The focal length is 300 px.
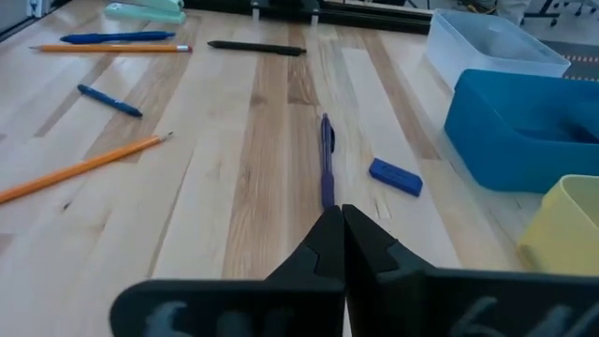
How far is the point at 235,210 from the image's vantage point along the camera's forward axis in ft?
0.80

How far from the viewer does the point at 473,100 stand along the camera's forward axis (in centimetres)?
30.7

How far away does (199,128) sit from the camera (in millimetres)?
311

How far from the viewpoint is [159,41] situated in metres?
0.44

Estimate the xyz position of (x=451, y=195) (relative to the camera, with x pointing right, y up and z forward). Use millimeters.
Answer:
(139, -22, 286)

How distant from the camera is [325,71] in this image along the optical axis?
17.20 inches

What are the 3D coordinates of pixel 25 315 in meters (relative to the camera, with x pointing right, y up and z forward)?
(-0.159, -0.082, 0.173)

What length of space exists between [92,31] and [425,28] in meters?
0.58

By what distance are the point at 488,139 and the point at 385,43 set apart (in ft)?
1.07

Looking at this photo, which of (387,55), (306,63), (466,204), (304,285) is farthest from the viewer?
(387,55)

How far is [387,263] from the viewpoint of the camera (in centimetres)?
6.4

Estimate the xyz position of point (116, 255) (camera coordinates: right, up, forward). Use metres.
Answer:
(-0.127, -0.057, 0.205)

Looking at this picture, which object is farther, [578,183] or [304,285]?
[578,183]

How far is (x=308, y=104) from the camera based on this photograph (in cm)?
36.8

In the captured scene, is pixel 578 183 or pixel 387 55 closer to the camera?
pixel 578 183

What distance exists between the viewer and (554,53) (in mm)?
413

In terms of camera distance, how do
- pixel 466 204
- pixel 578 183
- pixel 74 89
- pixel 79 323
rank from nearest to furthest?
pixel 79 323 < pixel 578 183 < pixel 466 204 < pixel 74 89

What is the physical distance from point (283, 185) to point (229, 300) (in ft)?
0.77

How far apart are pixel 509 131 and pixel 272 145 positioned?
0.21 metres

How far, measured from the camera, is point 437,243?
243mm

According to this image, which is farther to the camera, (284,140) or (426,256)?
(284,140)

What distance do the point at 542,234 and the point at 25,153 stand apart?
425mm

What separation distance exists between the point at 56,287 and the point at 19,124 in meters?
0.19
